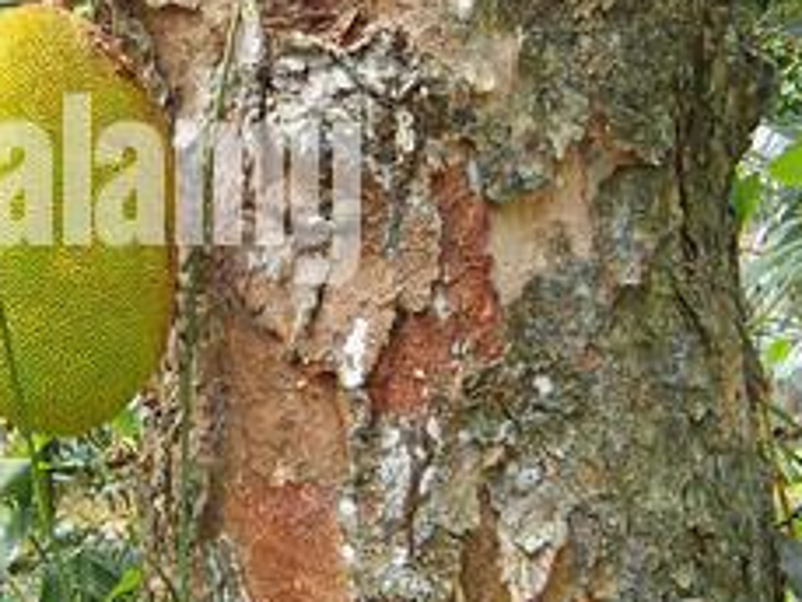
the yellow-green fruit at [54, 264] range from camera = 264 cm.
